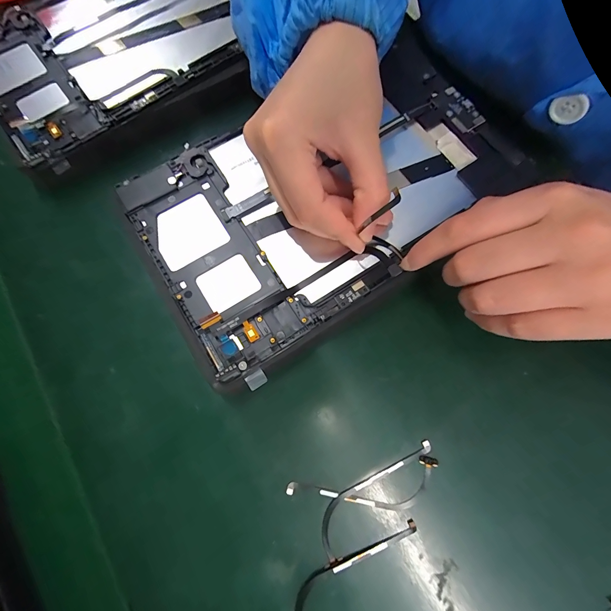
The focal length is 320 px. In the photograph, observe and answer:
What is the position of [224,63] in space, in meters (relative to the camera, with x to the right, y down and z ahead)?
(-0.062, -0.186, 0.243)

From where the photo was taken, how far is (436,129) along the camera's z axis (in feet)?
0.737

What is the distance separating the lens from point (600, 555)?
17.0 centimetres

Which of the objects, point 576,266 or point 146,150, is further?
point 146,150

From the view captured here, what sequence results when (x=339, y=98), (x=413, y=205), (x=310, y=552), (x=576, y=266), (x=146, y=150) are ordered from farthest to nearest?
(x=146, y=150) > (x=413, y=205) > (x=310, y=552) > (x=339, y=98) > (x=576, y=266)

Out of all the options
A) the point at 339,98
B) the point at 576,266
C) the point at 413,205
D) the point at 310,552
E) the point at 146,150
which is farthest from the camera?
the point at 146,150

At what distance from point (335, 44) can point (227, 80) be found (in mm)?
123

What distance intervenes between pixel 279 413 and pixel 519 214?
164 mm

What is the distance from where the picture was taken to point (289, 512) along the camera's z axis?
17.9cm

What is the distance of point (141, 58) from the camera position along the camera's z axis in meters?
0.257

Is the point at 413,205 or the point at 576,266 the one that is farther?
the point at 413,205

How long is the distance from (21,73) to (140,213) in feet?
0.530

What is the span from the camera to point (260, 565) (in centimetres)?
17.2

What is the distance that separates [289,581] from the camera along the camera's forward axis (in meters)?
0.170

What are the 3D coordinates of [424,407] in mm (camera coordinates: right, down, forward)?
(73, 63, 195)

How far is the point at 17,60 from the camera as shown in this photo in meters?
0.244

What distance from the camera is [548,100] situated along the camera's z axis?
200 mm

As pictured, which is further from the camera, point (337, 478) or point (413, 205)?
point (413, 205)

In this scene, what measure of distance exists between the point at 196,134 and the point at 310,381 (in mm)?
218

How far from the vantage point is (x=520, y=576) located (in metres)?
0.170

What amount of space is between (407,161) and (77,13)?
0.305 metres

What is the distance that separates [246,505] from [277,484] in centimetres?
2.1

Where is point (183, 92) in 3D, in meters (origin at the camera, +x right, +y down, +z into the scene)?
(-0.092, -0.160, 0.238)
